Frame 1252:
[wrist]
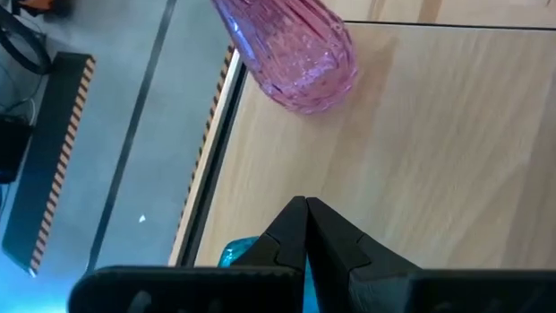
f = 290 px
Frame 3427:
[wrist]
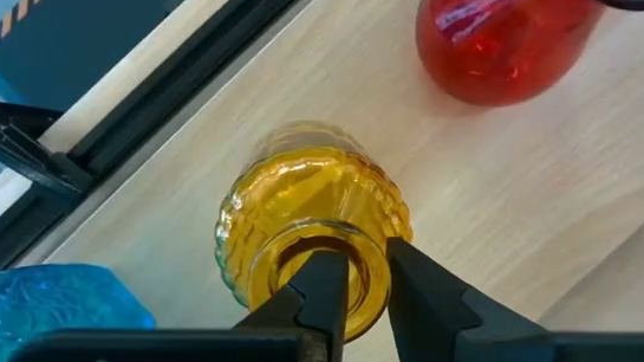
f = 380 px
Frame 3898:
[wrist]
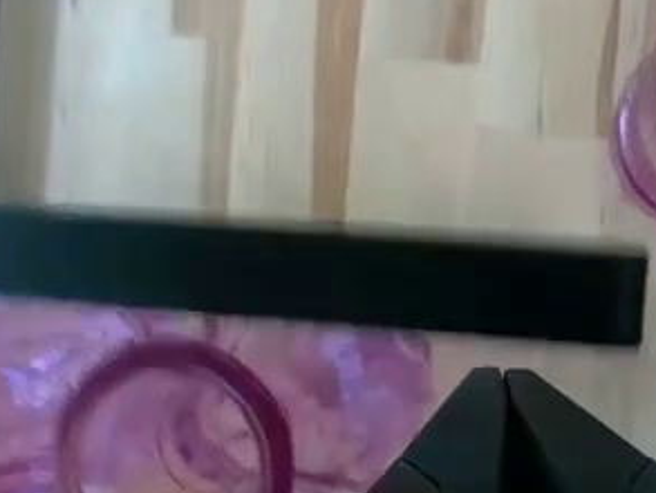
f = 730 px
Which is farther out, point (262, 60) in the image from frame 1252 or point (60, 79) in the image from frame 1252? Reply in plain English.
As for point (262, 60) in the image from frame 1252 and point (60, 79) in the image from frame 1252, the farther away is point (60, 79) in the image from frame 1252.
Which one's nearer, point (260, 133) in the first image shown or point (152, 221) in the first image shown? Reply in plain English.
Between point (152, 221) in the first image shown and point (260, 133) in the first image shown, the nearer to the camera turns out to be point (260, 133) in the first image shown.
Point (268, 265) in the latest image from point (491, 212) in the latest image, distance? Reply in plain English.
The estimated distance from point (491, 212) in the latest image to point (268, 265) in the latest image is 18.0 centimeters.
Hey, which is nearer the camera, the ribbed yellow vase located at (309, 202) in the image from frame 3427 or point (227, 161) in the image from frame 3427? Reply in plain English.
Between the ribbed yellow vase located at (309, 202) in the image from frame 3427 and point (227, 161) in the image from frame 3427, the one more in the foreground is the ribbed yellow vase located at (309, 202) in the image from frame 3427.
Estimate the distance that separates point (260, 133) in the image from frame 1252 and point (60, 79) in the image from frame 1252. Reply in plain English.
The real-world distance between point (260, 133) in the image from frame 1252 and point (60, 79) in the image from frame 1252 is approximately 239.7 centimeters.
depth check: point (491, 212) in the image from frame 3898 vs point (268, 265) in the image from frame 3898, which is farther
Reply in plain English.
Ranking point (491, 212) in the image from frame 3898 and point (268, 265) in the image from frame 3898 by depth, the farther comes out as point (491, 212) in the image from frame 3898.
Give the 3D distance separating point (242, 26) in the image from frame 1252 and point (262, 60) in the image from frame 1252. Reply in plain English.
The segment joining point (242, 26) in the image from frame 1252 and point (262, 60) in the image from frame 1252 has a length of 2.5 centimeters.
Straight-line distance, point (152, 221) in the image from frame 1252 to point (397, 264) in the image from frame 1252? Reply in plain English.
The Euclidean distance from point (152, 221) in the image from frame 1252 to point (397, 264) in the image from frame 1252 measures 160.8 centimeters.
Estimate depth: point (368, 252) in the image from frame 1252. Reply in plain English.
Seen from the camera, point (368, 252) in the image from frame 1252 lies at a depth of 6.4 centimeters.
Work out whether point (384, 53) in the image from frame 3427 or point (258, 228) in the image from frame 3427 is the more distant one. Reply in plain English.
Between point (384, 53) in the image from frame 3427 and point (258, 228) in the image from frame 3427, the greater distance from the camera belongs to point (384, 53) in the image from frame 3427.
